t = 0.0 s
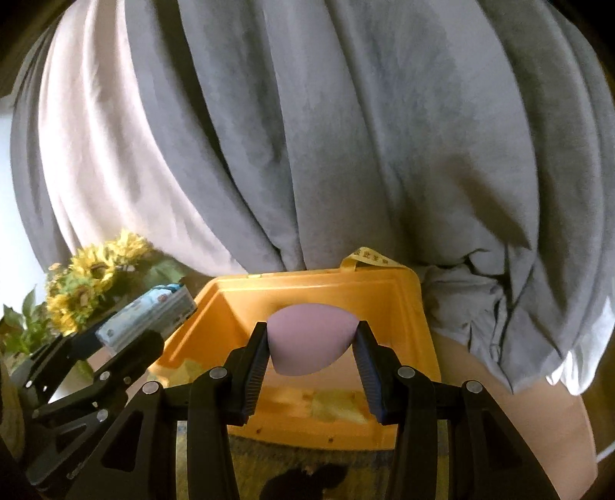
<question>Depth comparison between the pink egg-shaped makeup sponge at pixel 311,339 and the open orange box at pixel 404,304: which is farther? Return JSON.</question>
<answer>{"value": "open orange box"}</answer>
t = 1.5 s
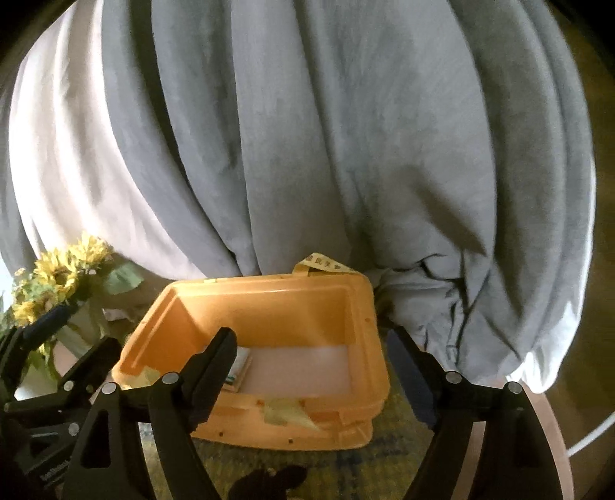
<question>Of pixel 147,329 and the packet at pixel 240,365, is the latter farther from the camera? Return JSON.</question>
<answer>{"value": true}</answer>
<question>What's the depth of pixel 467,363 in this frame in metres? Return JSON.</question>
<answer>{"value_m": 0.275}</answer>
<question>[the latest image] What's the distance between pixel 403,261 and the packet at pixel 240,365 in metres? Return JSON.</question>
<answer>{"value_m": 0.294}</answer>
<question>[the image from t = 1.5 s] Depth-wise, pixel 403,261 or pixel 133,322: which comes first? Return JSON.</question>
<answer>{"value": "pixel 403,261"}</answer>
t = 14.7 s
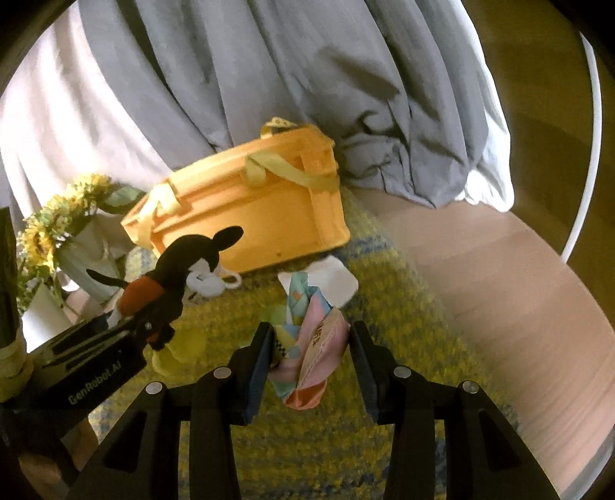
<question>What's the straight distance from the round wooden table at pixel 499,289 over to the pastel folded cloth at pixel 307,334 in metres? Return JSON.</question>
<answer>{"value_m": 0.250}</answer>
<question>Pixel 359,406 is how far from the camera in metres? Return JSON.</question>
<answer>{"value_m": 0.165}</answer>
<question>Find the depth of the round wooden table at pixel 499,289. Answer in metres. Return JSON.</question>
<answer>{"value_m": 0.214}</answer>
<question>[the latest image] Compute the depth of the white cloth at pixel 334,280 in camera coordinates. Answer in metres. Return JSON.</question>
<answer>{"value_m": 0.262}</answer>
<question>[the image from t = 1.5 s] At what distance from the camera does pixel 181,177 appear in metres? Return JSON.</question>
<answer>{"value_m": 0.270}</answer>
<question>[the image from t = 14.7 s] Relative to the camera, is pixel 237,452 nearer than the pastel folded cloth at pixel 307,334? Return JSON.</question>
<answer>{"value": false}</answer>
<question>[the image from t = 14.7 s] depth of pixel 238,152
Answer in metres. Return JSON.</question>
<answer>{"value_m": 0.368}</answer>
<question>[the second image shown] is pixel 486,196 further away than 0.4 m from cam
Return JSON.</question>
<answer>{"value": false}</answer>
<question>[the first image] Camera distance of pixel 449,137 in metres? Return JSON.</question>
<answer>{"value_m": 0.184}</answer>
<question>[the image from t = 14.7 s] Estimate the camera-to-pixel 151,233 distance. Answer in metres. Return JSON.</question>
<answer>{"value_m": 0.247}</answer>
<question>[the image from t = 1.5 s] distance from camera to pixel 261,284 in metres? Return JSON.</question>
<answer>{"value_m": 0.314}</answer>
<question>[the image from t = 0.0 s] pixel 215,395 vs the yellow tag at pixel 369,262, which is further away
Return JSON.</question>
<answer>{"value": "yellow tag at pixel 369,262"}</answer>
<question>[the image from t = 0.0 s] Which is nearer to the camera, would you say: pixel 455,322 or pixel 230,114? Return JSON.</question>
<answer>{"value": "pixel 230,114"}</answer>
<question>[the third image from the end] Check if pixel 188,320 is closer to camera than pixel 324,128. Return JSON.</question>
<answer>{"value": false}</answer>
